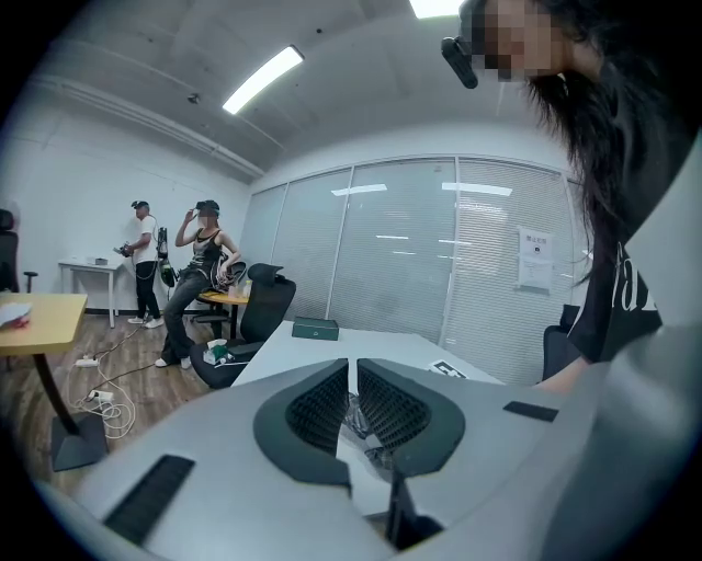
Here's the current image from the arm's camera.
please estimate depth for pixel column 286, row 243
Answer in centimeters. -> 200
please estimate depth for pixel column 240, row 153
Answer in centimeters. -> 223
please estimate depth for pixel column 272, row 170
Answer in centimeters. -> 237
